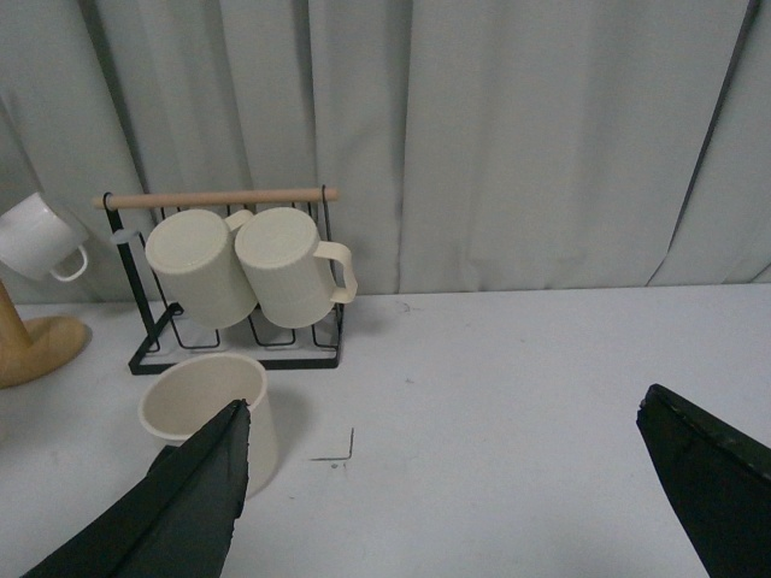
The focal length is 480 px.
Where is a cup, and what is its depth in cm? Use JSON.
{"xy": [282, 253], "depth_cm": 42.0}
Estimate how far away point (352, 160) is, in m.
0.523
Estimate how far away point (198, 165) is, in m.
0.513
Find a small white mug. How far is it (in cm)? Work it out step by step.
Pixel: (36, 237)
Edge pixels: (43, 200), (43, 276)
Apparent size = 276 − 200 = 76 px
Real size ≈ 8.0 cm
Distance from the camera = focal length × real size ÷ apparent size = 480 × 8.0 ÷ 76 = 50.5 cm
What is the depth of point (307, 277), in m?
0.437
